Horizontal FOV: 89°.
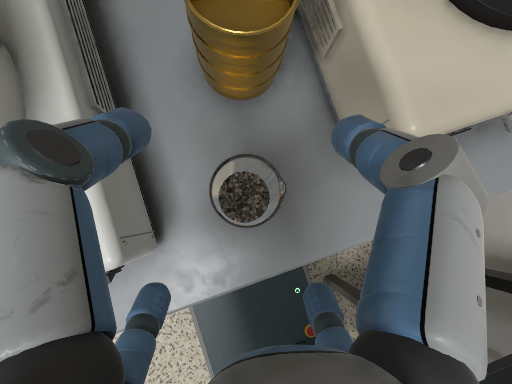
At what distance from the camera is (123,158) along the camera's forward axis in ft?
0.343

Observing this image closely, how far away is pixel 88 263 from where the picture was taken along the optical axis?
5.4cm

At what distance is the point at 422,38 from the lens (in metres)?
0.235

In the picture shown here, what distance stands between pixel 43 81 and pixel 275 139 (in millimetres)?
243

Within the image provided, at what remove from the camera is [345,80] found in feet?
0.957

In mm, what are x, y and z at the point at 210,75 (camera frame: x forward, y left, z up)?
(316, 55, 140)

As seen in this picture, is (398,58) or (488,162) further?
(488,162)

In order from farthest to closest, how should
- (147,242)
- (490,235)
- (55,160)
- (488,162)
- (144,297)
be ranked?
(490,235)
(488,162)
(147,242)
(144,297)
(55,160)

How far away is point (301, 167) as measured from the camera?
13.76 inches

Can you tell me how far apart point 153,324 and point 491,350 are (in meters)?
1.390

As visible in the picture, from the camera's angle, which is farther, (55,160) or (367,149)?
(367,149)

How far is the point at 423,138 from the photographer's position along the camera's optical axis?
7.7 centimetres

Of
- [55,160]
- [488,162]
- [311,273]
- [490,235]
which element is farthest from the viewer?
[311,273]

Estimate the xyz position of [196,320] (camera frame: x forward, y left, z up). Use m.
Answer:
(0.939, 0.213, -0.461)

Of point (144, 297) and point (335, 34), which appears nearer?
point (144, 297)

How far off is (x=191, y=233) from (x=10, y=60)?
231 millimetres

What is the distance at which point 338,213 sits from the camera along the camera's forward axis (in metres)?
0.347

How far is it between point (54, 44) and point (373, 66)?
0.281m

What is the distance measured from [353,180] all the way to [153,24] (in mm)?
342

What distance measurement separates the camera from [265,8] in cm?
26.4

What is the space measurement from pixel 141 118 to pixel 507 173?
0.479 m

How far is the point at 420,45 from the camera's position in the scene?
0.767 feet

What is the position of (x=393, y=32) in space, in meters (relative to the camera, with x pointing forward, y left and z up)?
(0.233, -0.122, 0.142)
